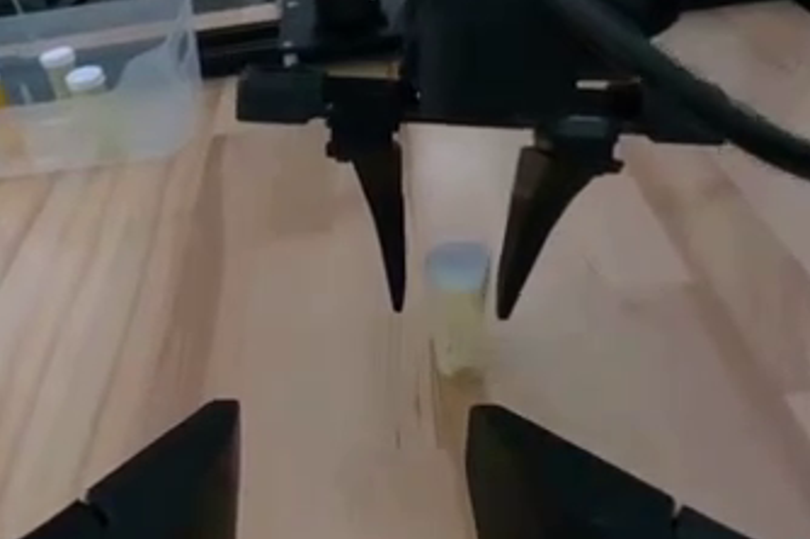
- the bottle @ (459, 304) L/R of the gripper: right
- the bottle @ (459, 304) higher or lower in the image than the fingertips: higher
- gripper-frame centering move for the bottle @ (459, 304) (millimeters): right: 60, down: 59
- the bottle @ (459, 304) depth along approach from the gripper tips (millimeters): 228
